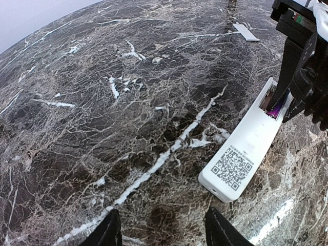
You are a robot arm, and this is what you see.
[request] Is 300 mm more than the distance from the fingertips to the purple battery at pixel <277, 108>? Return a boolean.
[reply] True
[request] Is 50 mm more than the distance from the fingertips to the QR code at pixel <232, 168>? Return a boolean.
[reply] False
